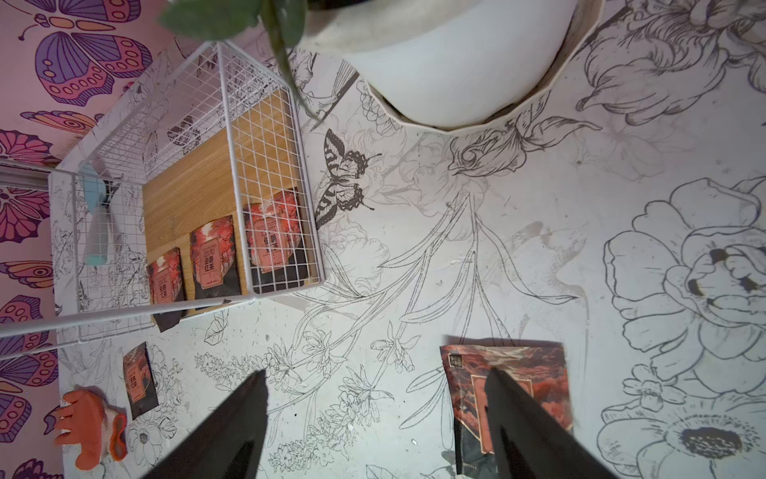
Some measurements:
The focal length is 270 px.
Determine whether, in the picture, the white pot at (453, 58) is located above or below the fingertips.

The white pot at (453, 58) appears above the fingertips in the picture.

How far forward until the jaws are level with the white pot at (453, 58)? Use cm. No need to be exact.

7 cm more.

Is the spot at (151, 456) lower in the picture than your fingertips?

Yes.

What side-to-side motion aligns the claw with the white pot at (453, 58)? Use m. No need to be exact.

Roughly 0.03 m to the right for the white pot at (453, 58).

